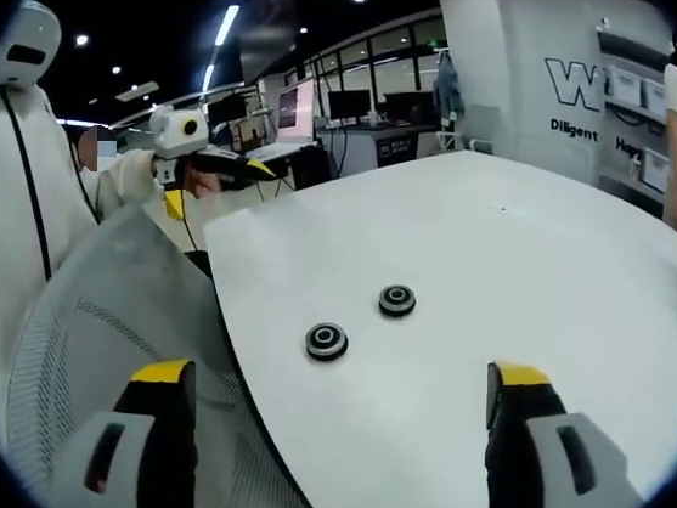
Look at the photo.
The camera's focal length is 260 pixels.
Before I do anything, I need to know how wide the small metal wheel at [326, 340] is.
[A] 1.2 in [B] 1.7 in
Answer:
[B] 1.7 in
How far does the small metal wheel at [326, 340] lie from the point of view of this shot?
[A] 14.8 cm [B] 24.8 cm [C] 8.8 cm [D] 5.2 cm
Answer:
[B] 24.8 cm
